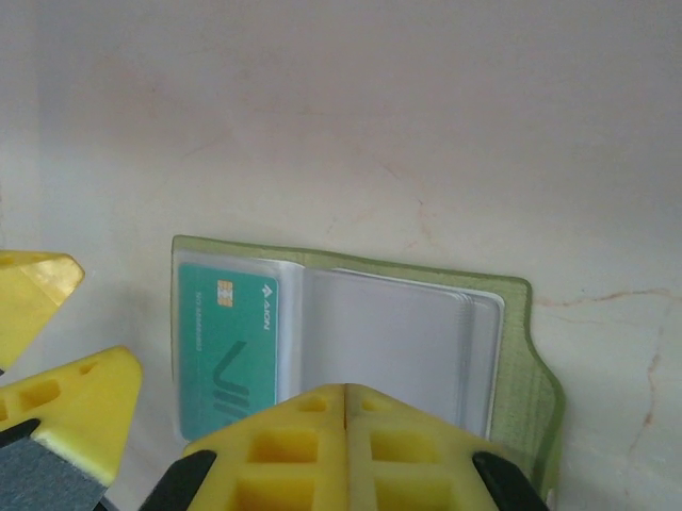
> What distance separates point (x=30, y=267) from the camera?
19.3 cm
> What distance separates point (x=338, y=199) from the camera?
16.3 cm
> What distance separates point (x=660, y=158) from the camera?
10.6 cm
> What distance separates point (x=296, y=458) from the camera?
7.4 cm
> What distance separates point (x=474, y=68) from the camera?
12.9 cm
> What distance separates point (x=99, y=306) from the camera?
27.8 cm
